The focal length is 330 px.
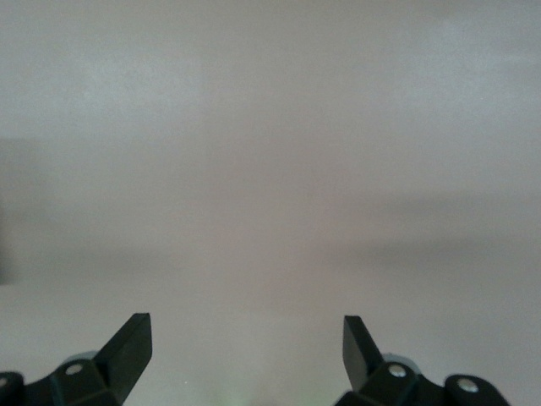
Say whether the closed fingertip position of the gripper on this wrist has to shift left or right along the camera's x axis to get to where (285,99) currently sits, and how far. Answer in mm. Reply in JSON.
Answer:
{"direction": "right", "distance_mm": 30}

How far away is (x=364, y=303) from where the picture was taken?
56.8cm

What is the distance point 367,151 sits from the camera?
0.51 m

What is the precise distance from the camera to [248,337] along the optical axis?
58.6 cm

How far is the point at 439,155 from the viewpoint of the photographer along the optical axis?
1.675ft

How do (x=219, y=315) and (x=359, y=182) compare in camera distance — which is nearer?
(x=359, y=182)

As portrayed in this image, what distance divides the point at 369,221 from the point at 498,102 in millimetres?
262

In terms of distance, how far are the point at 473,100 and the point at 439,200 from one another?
6.26 inches

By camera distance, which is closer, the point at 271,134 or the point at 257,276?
the point at 271,134

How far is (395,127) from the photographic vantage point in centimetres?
50.3

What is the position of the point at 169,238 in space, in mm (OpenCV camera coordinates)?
(-173, 57, 547)

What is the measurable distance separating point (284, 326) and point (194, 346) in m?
0.17

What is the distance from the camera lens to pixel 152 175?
0.53 meters

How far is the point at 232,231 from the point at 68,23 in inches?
15.60

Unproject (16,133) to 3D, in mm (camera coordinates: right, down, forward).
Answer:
(-406, -113, 513)

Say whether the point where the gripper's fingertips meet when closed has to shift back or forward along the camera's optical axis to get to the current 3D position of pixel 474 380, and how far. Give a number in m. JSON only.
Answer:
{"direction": "back", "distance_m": 0.066}

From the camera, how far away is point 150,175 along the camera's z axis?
52.5 centimetres

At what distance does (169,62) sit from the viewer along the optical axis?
48.7 centimetres

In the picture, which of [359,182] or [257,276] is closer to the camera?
[359,182]

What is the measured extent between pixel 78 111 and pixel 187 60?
0.19 meters

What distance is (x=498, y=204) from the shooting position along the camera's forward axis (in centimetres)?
52.6

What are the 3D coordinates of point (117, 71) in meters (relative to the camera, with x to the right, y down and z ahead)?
(-0.235, -0.201, 0.491)

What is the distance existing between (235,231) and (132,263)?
0.617ft

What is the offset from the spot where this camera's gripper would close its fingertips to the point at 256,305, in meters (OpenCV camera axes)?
(-0.017, 0.118, 0.408)

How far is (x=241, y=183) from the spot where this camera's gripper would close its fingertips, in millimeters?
375
